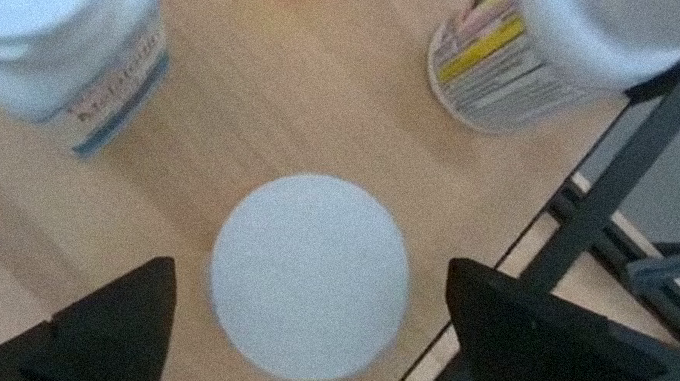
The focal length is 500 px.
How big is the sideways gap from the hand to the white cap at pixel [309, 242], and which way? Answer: Left: 0.002 m
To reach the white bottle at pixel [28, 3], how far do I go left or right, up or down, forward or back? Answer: Left: 0.054 m, up: 0.056 m, back: 0.001 m
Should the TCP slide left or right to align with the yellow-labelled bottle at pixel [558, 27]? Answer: Right
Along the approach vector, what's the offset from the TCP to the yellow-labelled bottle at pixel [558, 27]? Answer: 0.039 m
